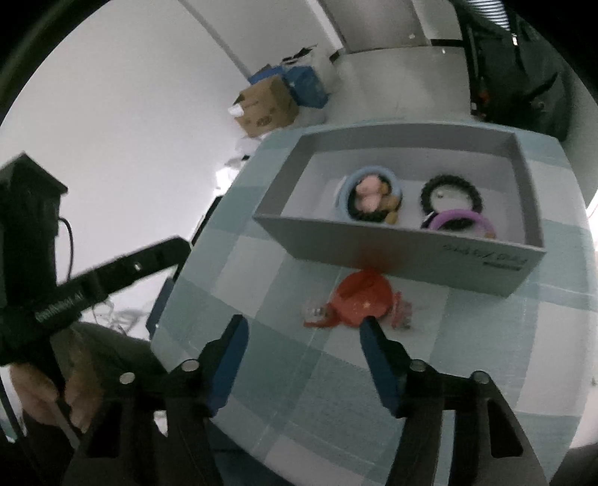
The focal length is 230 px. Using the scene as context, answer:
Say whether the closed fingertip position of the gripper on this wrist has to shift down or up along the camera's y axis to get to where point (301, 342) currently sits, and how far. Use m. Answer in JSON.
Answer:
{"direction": "down", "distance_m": 0.026}

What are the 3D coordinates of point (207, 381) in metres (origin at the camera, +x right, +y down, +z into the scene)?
(-0.033, 0.041, 0.065)

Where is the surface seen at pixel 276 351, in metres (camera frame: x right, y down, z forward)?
(-0.022, 0.072, 0.171)

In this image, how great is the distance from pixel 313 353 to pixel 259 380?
52 mm

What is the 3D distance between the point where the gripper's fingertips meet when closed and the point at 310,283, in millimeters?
60

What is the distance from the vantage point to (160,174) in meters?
0.807

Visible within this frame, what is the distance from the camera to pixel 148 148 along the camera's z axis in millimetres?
722

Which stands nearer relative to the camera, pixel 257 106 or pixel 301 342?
pixel 301 342

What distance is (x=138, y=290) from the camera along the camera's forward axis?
80.6 cm

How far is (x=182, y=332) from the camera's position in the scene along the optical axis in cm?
22.8

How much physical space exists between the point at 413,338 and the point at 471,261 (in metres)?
0.062

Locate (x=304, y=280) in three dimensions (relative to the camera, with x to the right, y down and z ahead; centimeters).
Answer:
(-0.1, 1.8, 19.0)

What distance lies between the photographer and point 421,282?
5.71 inches

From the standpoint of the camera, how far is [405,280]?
5.95 inches

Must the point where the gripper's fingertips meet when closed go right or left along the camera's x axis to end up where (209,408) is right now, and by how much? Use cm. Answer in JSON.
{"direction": "left", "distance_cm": 3.2}

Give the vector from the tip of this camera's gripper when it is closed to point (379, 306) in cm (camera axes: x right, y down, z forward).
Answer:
(4.8, -0.5, 1.7)

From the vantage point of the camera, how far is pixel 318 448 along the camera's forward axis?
0.392 ft

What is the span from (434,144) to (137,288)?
1.076 meters

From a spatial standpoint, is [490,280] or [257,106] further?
[257,106]

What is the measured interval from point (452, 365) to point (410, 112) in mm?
1140

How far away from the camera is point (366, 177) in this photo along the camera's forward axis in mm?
183

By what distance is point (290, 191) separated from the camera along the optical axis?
0.188 metres

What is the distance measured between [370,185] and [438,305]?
0.356 feet

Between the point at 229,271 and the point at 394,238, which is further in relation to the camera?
the point at 229,271

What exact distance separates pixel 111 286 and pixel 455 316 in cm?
20.6

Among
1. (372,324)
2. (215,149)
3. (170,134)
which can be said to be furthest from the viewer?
(215,149)

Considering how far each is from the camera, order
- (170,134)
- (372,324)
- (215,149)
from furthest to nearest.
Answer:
(215,149)
(170,134)
(372,324)
